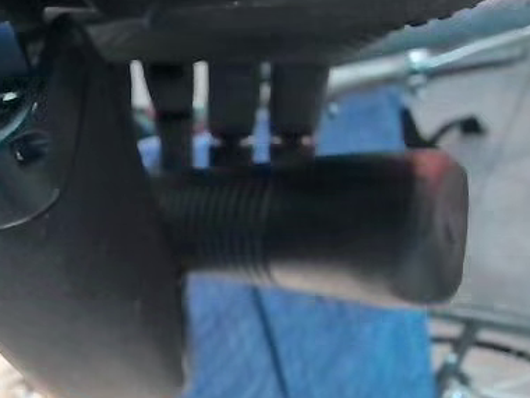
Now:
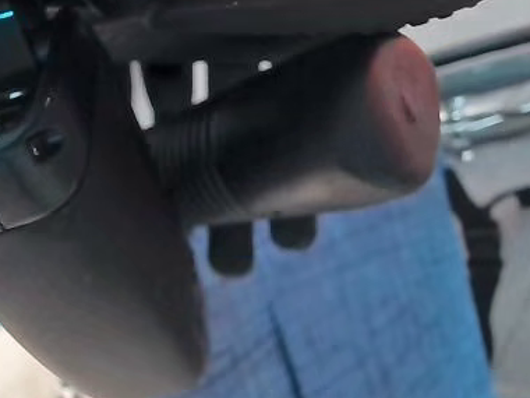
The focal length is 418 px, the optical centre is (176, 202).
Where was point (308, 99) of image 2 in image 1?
moved
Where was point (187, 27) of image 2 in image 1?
on the gripper
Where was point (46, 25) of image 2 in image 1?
on the gripper
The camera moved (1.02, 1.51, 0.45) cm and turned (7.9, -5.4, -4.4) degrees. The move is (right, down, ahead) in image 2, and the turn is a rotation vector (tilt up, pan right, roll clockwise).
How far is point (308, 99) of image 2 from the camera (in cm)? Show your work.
Same point in image 1: it moved, so can't triangulate
Estimated depth ≈ 8.2 cm
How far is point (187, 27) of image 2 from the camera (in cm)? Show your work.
Same point in image 1: it moves with the camera, so can't triangulate
Estimated depth ≈ 7.1 cm
